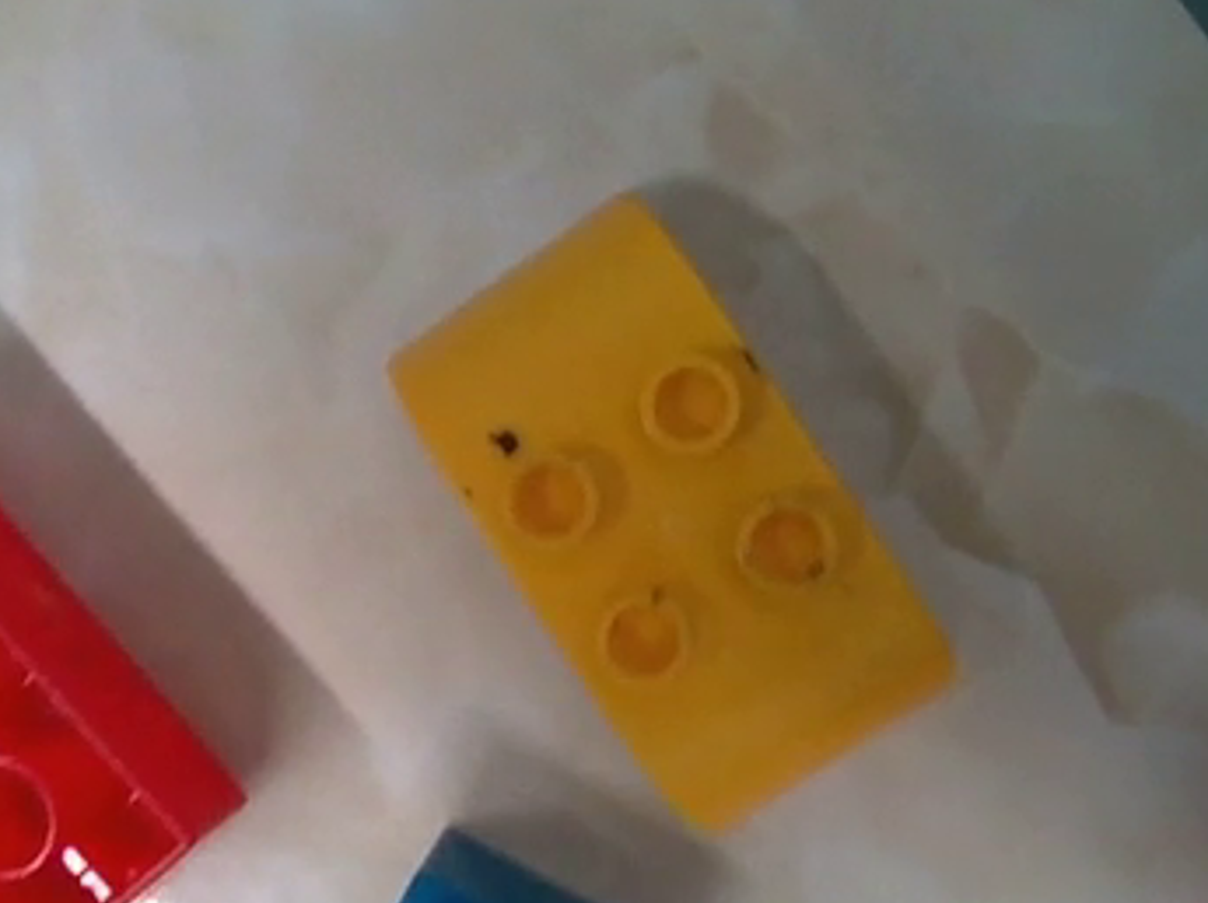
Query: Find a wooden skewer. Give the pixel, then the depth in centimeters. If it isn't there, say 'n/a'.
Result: n/a
